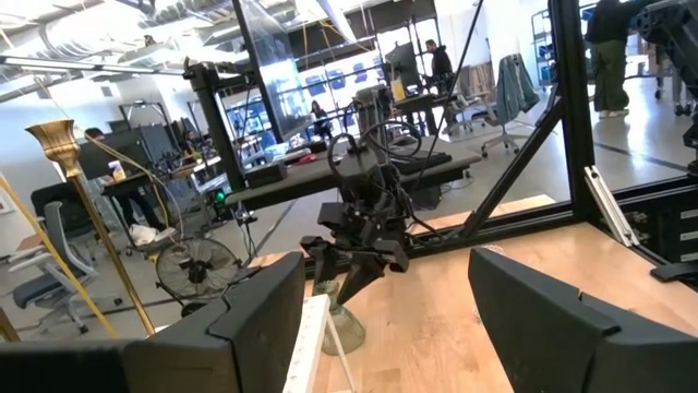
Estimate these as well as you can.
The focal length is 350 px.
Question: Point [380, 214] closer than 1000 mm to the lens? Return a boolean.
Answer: True

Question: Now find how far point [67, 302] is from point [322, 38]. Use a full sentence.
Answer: Taking depth into account, point [322, 38] and point [67, 302] are 3765 mm apart.

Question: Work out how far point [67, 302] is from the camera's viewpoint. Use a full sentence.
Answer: The distance from the camera to point [67, 302] is 2804 mm.

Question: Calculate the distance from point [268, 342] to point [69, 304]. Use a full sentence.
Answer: As the crow flies, point [268, 342] to point [69, 304] is 3671 mm.

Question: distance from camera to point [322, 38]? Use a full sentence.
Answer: Looking through the camera, point [322, 38] is about 4377 mm away.

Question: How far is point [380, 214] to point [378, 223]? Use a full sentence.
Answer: The distance separating point [380, 214] and point [378, 223] is roughly 14 mm.

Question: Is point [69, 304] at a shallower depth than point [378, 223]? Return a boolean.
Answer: False

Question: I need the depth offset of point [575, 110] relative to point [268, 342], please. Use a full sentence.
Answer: The distance from the camera to point [575, 110] minus the distance to point [268, 342] comes out to 529 mm.

